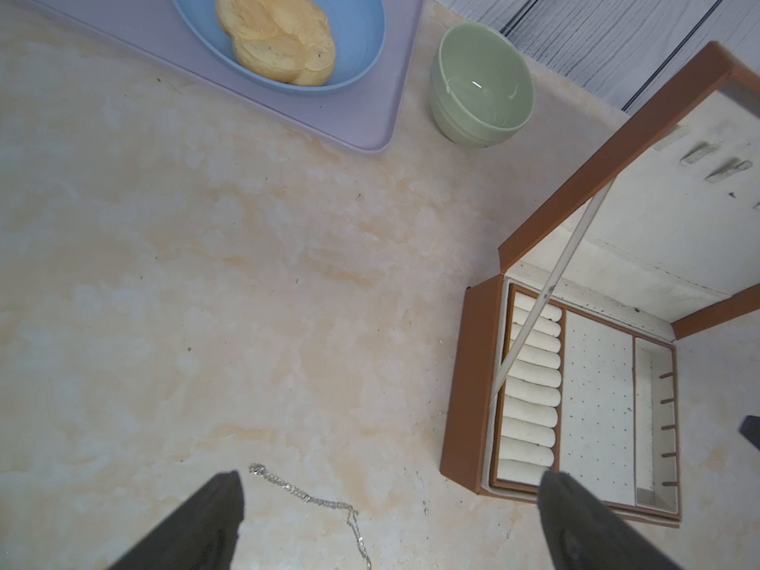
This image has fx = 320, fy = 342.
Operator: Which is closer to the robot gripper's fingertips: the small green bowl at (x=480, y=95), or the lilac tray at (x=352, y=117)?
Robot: the lilac tray
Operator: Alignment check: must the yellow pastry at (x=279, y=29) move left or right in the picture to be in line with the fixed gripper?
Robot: right
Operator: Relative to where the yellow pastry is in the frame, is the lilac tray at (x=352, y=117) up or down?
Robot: down
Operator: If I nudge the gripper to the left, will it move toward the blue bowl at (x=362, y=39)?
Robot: yes
